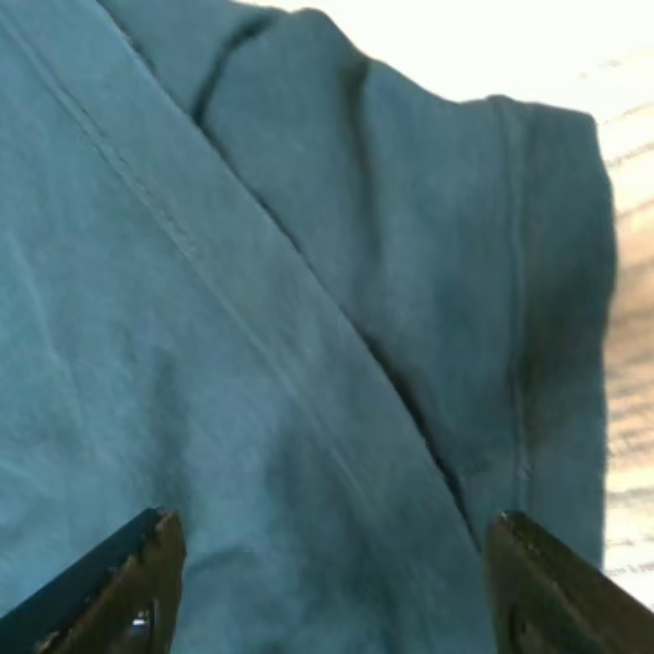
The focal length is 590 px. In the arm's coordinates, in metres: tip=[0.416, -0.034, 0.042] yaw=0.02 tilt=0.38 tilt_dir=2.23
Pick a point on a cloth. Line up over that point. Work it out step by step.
Cloth: at (180, 273)
Spot straight below the gripper: (378, 444)
Gap right in the image ≈ -0.052 m
Gap up in the image ≈ 0.041 m
Image right, in the arm's axes = (cos(yaw), sin(yaw)) = (cos(0.02), sin(0.02)) = (1.000, 0.020)
Image up, in the arm's axes = (-sin(yaw), cos(yaw)) = (-0.020, 1.000)
Move = gap right * image right + gap up * image up = -0.052 * (1.000, 0.020) + 0.041 * (-0.020, 1.000) = (-0.053, 0.040) m
New position = tip + move = (0.416, -0.034) + (-0.053, 0.040) = (0.363, 0.006) m
Distance to move = sqrt((-0.053)^2 + 0.040^2) = 0.066 m
Lined up already (within 0.02 m)? 0.066 >= 0.02, so no
